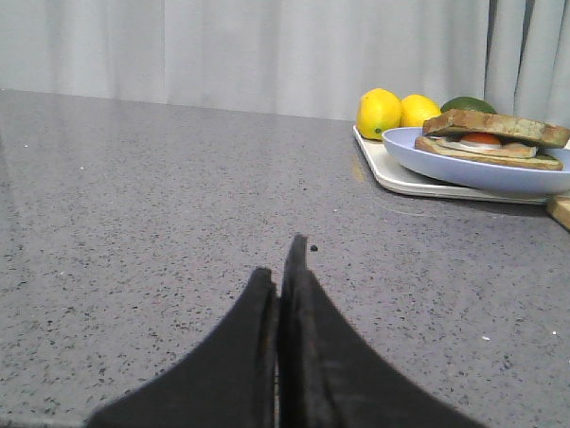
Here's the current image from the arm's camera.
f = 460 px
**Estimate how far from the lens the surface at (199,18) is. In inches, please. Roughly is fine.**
28in.

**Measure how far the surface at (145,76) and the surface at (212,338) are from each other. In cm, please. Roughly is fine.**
Estimated: 75cm.

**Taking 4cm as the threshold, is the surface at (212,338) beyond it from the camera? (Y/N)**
Y

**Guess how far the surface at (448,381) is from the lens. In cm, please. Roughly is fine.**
That's 23cm.

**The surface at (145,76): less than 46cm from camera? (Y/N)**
N

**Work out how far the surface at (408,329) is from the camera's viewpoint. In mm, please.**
It's roughly 267mm from the lens.

